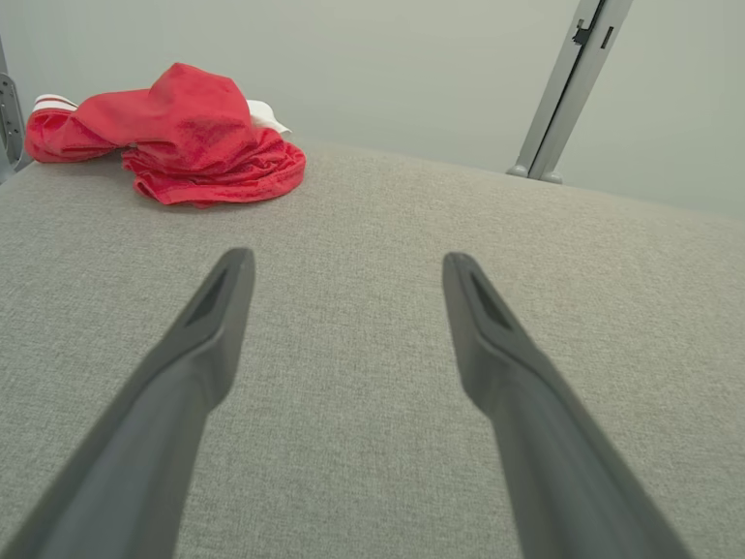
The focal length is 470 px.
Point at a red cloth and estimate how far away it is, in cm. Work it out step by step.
Position in the image: (206, 161)
Opposite edges: (150, 197), (191, 66)
Apparent size = sqrt((191 - 150)^2 + (197 - 66)^2) = 137 px
Actual size: about 10.3 cm
Depth = focal length * actual size / apparent size = 470 * 10.3 / 137 = 35.3 cm
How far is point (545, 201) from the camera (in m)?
0.48
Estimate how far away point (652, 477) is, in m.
0.24
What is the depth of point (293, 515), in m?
0.21
